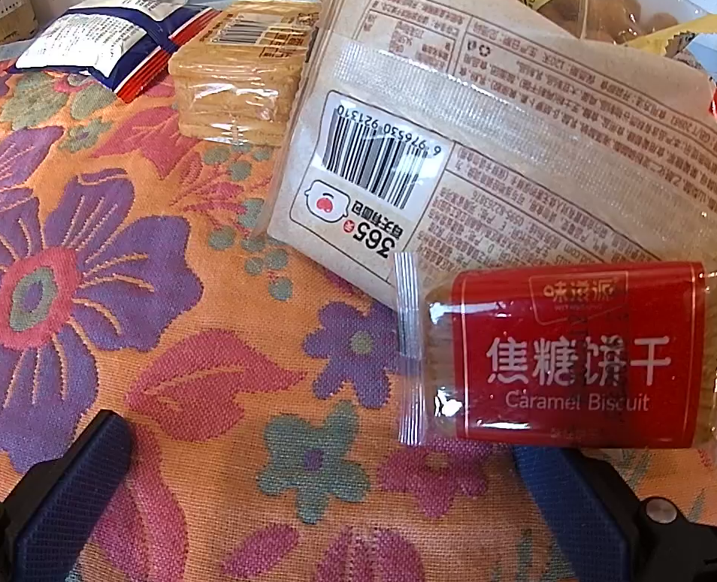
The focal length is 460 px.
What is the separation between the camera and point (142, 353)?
0.12 meters

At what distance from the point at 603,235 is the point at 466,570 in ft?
0.26

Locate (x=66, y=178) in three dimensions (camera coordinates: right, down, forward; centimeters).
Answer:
(-12.0, -4.7, 15.9)

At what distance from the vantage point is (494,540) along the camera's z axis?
9.4 centimetres

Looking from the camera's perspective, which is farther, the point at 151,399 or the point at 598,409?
the point at 151,399

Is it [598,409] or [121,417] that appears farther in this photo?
[121,417]

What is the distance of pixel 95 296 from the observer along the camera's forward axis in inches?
5.01

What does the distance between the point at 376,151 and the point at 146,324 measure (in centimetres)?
8.0

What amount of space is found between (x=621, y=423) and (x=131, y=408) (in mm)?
114

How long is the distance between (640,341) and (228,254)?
0.12 m

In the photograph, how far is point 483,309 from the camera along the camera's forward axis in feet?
0.26

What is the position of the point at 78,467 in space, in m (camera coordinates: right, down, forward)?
(-0.056, 0.037, 0.077)

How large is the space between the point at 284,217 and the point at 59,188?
0.10 m

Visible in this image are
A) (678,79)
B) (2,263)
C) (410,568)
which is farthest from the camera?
(2,263)

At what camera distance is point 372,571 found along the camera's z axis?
0.295 ft

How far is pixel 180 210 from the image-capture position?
14.9 centimetres

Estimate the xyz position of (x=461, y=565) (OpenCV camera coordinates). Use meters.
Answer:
(0.025, 0.063, 0.091)

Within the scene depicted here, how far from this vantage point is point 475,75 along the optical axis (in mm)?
91

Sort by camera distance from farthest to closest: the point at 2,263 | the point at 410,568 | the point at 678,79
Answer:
the point at 2,263 → the point at 410,568 → the point at 678,79

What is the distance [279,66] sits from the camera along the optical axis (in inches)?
5.69

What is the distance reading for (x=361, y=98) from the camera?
10.6cm

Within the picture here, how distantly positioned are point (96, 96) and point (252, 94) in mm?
114

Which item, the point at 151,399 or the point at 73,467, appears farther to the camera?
the point at 151,399
